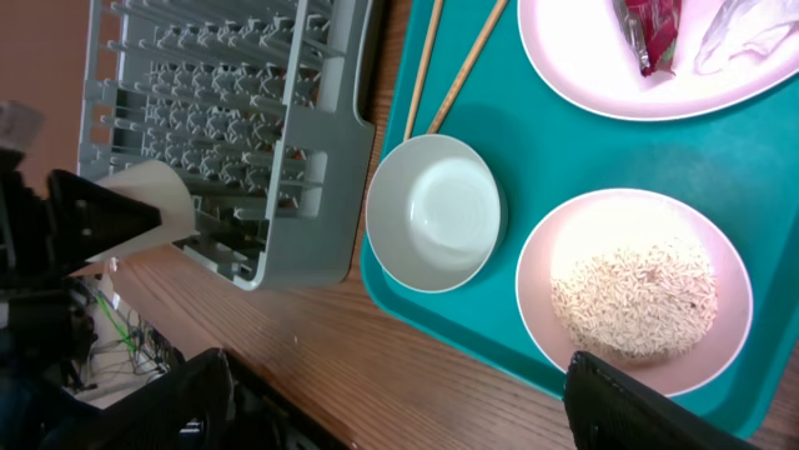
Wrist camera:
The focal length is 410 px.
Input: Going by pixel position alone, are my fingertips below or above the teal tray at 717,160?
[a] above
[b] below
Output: [b]
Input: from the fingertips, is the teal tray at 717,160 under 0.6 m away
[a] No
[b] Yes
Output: [b]
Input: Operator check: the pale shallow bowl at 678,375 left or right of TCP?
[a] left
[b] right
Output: [b]
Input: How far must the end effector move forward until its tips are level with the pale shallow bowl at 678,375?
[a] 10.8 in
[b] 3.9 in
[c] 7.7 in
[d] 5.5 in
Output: [b]
